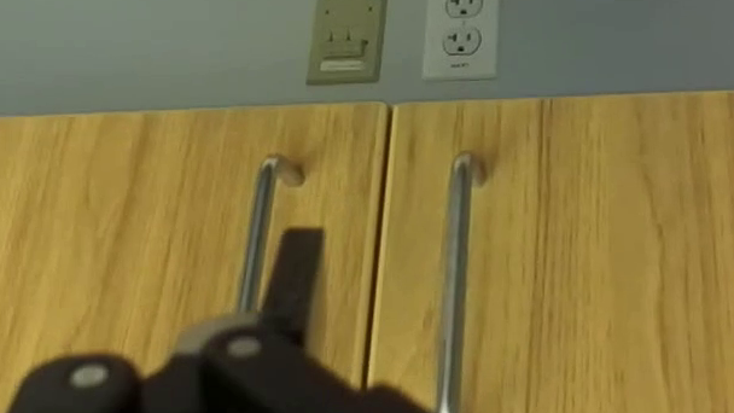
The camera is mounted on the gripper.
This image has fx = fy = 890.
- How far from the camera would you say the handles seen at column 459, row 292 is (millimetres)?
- About 310 millimetres.
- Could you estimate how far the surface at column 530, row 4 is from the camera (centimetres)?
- I'd say 77.4 centimetres.
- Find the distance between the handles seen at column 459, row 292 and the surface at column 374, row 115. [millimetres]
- 100 millimetres
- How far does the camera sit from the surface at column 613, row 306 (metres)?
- 0.321 metres or so.
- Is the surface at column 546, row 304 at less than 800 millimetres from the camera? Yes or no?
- yes
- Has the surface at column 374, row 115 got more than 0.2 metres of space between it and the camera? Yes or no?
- yes
